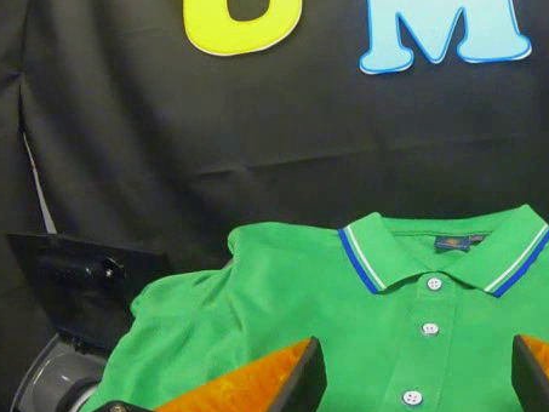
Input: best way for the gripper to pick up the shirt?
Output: Pinch a fold of the fabric gently and lift slowly, keeping the jaws clear of the buttons.
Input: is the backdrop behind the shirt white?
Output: No, it's black.
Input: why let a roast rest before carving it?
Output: Resting lets the juices settle back into the meat, so less runs out when you slice it.
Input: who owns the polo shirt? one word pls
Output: Unknown
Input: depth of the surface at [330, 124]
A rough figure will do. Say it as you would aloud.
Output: Eighty centimetres
